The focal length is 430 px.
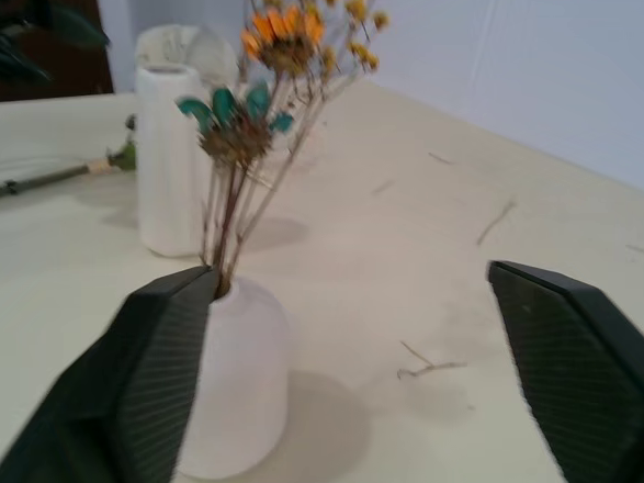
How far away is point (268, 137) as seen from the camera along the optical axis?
0.563ft

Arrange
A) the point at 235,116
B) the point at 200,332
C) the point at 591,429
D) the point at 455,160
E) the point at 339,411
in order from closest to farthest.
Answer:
the point at 591,429 < the point at 200,332 < the point at 235,116 < the point at 339,411 < the point at 455,160

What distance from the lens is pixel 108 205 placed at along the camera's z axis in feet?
1.364

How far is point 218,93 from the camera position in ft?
0.508

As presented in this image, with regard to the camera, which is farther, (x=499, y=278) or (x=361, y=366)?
(x=361, y=366)

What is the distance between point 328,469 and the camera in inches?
8.49

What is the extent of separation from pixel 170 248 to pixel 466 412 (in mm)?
252

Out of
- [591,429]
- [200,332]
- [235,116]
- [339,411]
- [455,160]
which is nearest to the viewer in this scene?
[591,429]

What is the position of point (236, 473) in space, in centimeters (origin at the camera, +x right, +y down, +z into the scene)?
(-4.2, 11.4, 20.9)

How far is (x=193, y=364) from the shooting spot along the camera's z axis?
3.39 inches

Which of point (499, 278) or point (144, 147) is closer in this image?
point (499, 278)

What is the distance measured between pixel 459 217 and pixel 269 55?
1.024 feet

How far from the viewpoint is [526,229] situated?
1.433ft

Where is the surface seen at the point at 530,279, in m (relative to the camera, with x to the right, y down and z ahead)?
(0.041, 0.008, 0.085)

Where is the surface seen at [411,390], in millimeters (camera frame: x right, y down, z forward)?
(55, 91, 263)

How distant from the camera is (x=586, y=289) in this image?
7.5cm

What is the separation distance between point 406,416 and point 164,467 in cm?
20.3

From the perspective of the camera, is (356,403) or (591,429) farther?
(356,403)

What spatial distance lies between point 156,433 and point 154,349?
0.013 metres

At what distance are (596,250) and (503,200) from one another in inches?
4.39

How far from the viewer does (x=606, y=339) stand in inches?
2.55

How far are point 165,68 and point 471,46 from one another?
540 millimetres

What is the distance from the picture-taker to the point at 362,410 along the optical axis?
0.249 meters
